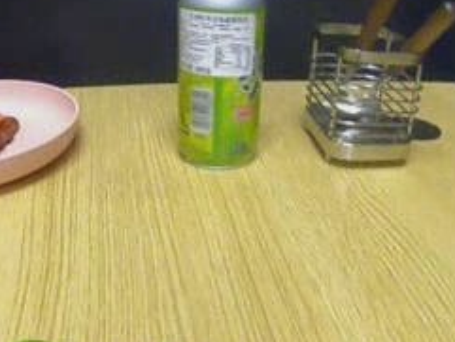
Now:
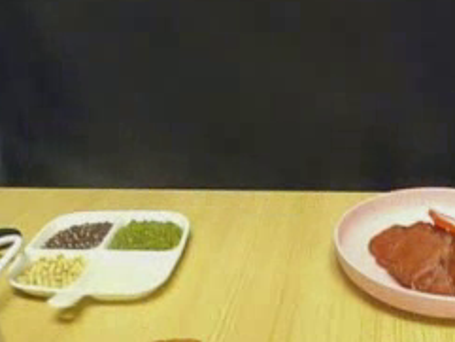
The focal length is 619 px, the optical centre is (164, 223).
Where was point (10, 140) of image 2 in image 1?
out of view
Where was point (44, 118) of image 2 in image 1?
out of view
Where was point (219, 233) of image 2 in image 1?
out of view
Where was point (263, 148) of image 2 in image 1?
out of view
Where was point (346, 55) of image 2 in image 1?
out of view
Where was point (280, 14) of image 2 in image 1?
out of view
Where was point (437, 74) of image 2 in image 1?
out of view
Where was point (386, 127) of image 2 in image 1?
out of view
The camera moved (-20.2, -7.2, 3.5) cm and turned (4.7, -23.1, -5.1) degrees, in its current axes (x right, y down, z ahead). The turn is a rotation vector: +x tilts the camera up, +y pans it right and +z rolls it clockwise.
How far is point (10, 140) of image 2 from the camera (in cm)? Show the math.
Same point in image 1: out of view, so can't triangulate
Depth ≈ 97.7 cm
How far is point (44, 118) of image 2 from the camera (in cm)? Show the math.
Same point in image 1: out of view, so can't triangulate
Depth ≈ 92.1 cm
